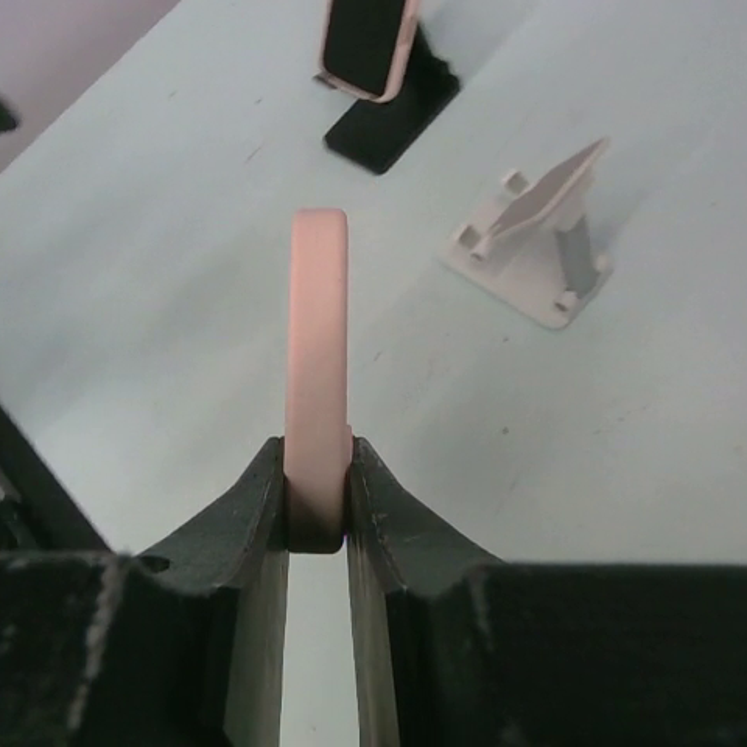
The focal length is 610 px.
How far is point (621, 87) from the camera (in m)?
0.47
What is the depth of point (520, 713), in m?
0.03
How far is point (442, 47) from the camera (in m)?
0.54
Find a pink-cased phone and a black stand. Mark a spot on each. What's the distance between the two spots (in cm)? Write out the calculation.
Pink-cased phone: pixel (318, 431), depth ≈ 11.7 cm
Black stand: pixel (372, 136), depth ≈ 51.9 cm
Difference across the image ≈ 22.1 cm
Depth difference = 51.9 − 11.7 = 40.2 cm
Straight-line distance = √(difference across the image² + depth difference²) = √(22.1² + 40.2²) = 45.9 cm
